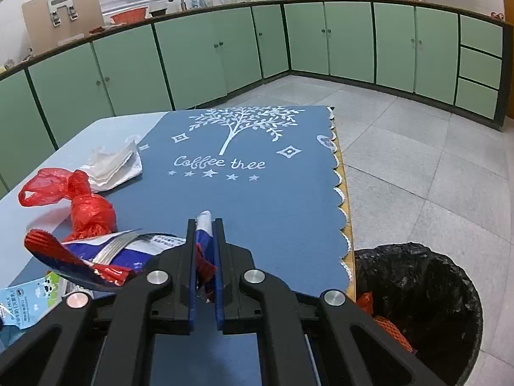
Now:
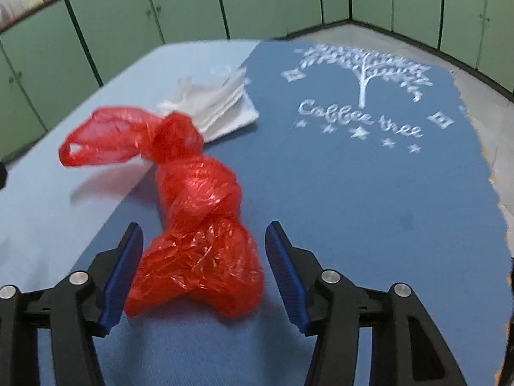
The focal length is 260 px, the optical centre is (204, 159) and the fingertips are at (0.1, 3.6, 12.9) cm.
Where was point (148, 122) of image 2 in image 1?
[67, 177]
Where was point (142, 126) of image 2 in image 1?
[64, 179]
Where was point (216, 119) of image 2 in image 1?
[113, 175]
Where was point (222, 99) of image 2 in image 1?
[117, 161]
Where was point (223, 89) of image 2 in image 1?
[118, 154]
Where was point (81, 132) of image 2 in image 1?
[31, 184]
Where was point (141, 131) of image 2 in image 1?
[63, 182]
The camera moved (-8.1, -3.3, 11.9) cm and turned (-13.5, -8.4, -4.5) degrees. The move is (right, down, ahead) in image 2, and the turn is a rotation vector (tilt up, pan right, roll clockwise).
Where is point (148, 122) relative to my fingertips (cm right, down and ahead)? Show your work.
Same point in image 1: (67, 177)
Lens distortion: too large to triangulate
Depth by eye ≈ 17.8 cm
Right of the camera = (x - centre x) · depth / focal length = (148 - 204) · 17.8 / 260 = -3.8 cm
Down from the camera = (y - centre y) · depth / focal length = (122 - 159) · 17.8 / 260 = -2.5 cm
Offset = (right, down, depth) - fingertips = (-3.8, -2.5, 17.8) - (0.1, 3.6, 12.9) = (-3.9, -6.1, 4.9) cm
If I closed now, would that point be between the fingertips? no
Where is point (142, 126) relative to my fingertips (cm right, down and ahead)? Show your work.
Same point in image 1: (64, 179)
Lens distortion: too large to triangulate
Depth by eye ≈ 17.8 cm
Right of the camera = (x - centre x) · depth / focal length = (142 - 204) · 17.8 / 260 = -4.2 cm
Down from the camera = (y - centre y) · depth / focal length = (126 - 159) · 17.8 / 260 = -2.3 cm
Offset = (right, down, depth) - fingertips = (-4.2, -2.3, 17.8) - (0.1, 3.6, 12.9) = (-4.3, -5.9, 4.9) cm
If I closed now, would that point be between the fingertips? no
